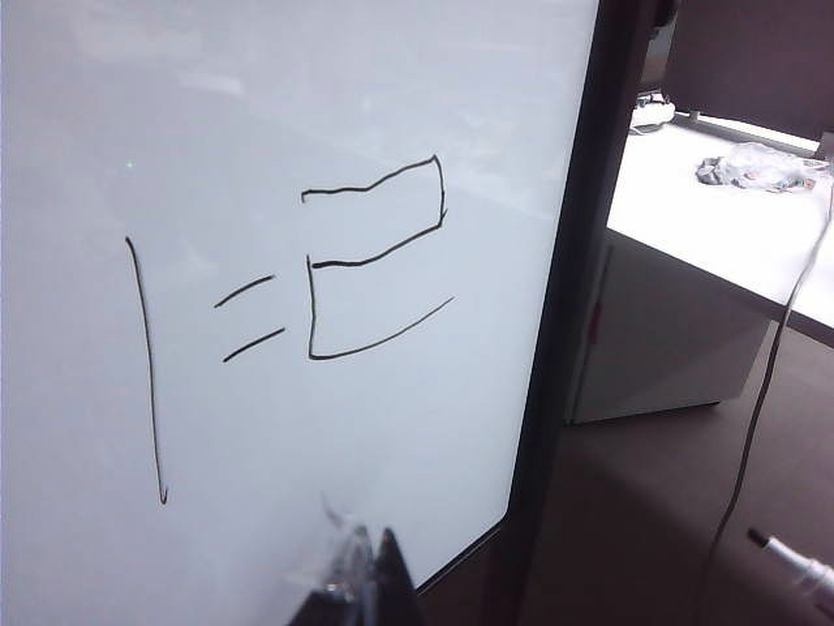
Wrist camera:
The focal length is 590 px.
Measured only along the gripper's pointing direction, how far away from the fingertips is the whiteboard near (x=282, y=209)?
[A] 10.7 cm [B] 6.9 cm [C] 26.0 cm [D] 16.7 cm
D
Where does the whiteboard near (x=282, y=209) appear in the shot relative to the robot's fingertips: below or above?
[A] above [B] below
A
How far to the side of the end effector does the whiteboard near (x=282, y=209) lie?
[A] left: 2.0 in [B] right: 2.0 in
A
